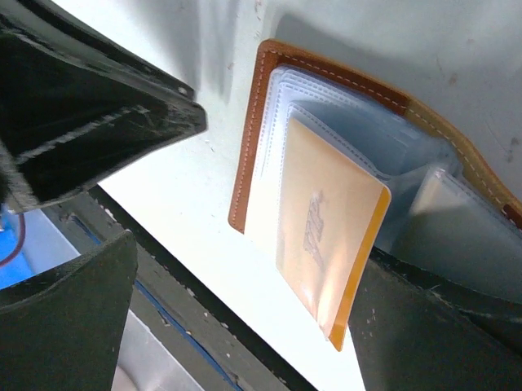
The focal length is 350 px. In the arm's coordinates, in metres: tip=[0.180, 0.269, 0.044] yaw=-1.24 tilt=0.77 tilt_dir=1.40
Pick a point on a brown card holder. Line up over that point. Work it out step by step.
Brown card holder: pixel (277, 53)
Where the gripper would land: (266, 214)
Error right in the picture ≈ -0.003 m
Error up in the picture ≈ 0.070 m
Picture right, in the arm's axes = (cos(yaw), sin(yaw)) = (cos(-1.24), sin(-1.24)) = (0.325, -0.946)
Picture up, in the arm's axes = (-sin(yaw), cos(yaw)) = (0.946, 0.325)
Move = error right × picture right + error up × picture up = -0.003 × (0.325, -0.946) + 0.070 × (0.946, 0.325) = (0.065, 0.026) m
New position = tip + move = (0.180, 0.269) + (0.065, 0.026) = (0.245, 0.295) m
Length of the move = √(0.065² + 0.026²) = 0.070 m
Lined up already (within 0.02 m)? 0.070 ≥ 0.02, so no
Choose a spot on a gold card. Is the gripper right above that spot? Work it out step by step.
Gold card: pixel (335, 199)
Where the gripper would land: (266, 214)
Error right in the picture ≈ 0.038 m
Error up in the picture ≈ 0.030 m
Picture right, in the arm's axes = (cos(yaw), sin(yaw)) = (cos(-1.24), sin(-1.24)) = (0.325, -0.946)
Picture up, in the arm's axes = (-sin(yaw), cos(yaw)) = (0.946, 0.325)
Move = error right × picture right + error up × picture up = 0.038 × (0.325, -0.946) + 0.030 × (0.946, 0.325) = (0.041, -0.026) m
New position = tip + move = (0.180, 0.269) + (0.041, -0.026) = (0.221, 0.243) m
Length of the move = √(0.041² + (-0.026)²) = 0.049 m
Lined up (within 0.02 m)? 0.049 ≥ 0.02, so no
